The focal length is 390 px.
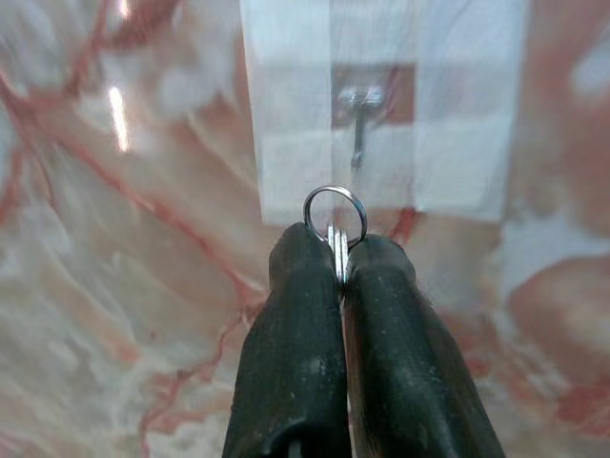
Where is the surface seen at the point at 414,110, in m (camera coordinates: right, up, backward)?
(0.040, 0.044, -0.146)

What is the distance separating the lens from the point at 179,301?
8.96 inches

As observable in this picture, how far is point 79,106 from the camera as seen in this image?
0.604ft

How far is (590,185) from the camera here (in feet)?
0.467

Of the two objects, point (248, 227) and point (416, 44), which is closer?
point (416, 44)

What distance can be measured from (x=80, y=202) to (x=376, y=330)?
0.674ft

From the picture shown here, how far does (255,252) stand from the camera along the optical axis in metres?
0.196

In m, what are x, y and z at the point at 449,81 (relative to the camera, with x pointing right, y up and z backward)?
(0.051, 0.052, -0.138)

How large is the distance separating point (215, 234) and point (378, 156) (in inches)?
3.63

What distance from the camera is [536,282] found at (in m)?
0.165

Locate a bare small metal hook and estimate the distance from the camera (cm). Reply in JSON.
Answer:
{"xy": [359, 100], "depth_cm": 14.9}

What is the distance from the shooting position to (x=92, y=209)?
212mm

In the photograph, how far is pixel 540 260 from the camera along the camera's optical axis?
160mm

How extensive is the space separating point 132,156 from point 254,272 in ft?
0.276

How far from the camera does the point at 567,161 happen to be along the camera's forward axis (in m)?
0.141

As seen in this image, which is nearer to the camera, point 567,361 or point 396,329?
point 396,329

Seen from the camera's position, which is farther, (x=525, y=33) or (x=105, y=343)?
(x=105, y=343)

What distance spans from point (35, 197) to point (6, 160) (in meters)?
0.024
